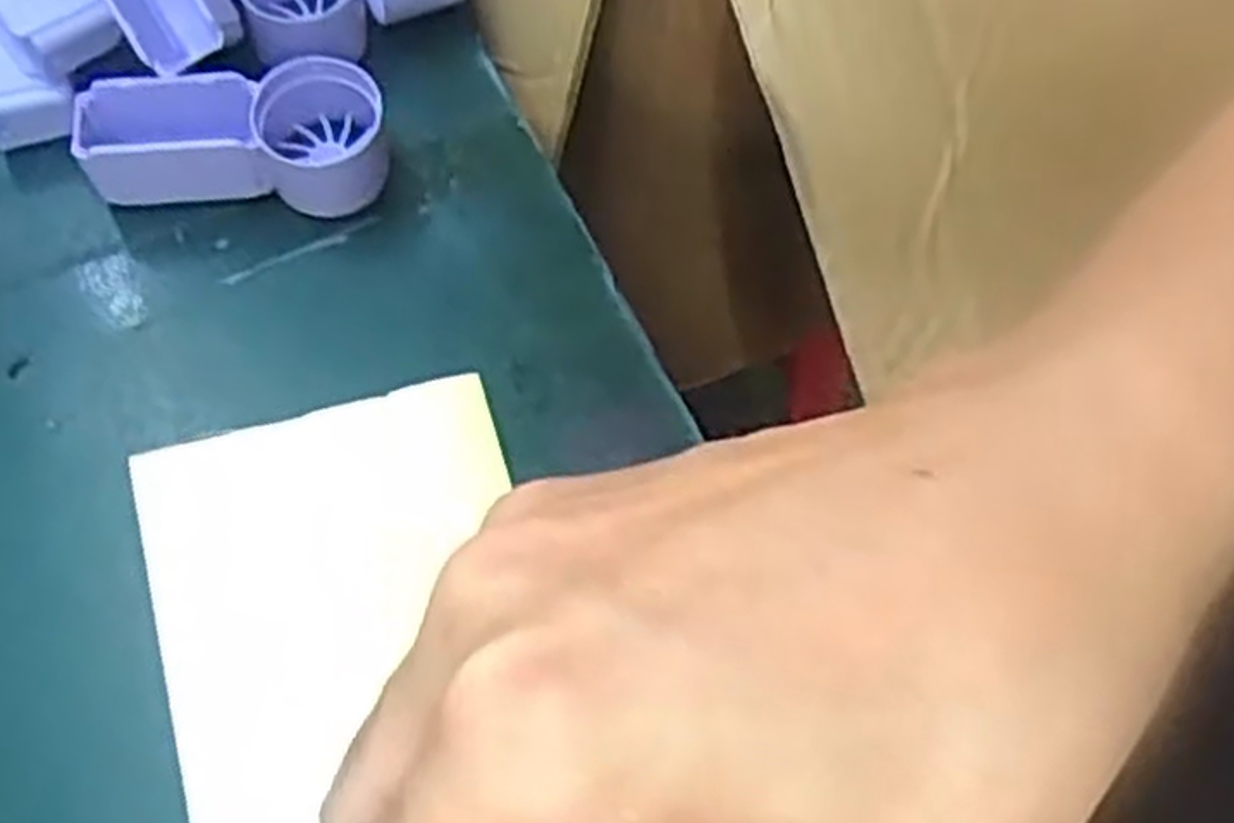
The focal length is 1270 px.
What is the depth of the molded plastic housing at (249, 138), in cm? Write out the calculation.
Edge pixels: (70, 144), (389, 142)
Physical size ~ 10.0 cm
Size in the image = sqrt((389 - 70)**2 + (144 - 142)**2) = 319 px
Depth = focal length * physical size / size in the image = 1270 * 10.0 / 319 = 39.8 cm
